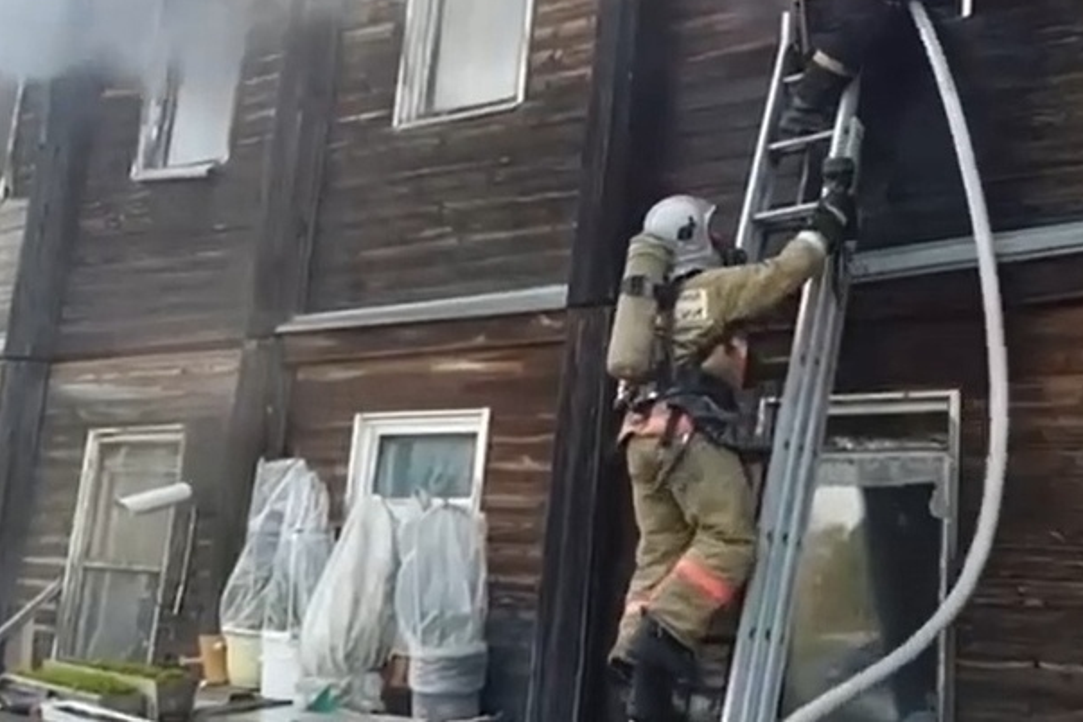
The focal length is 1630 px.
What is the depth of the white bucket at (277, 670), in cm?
668.8
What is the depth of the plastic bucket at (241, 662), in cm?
698.4
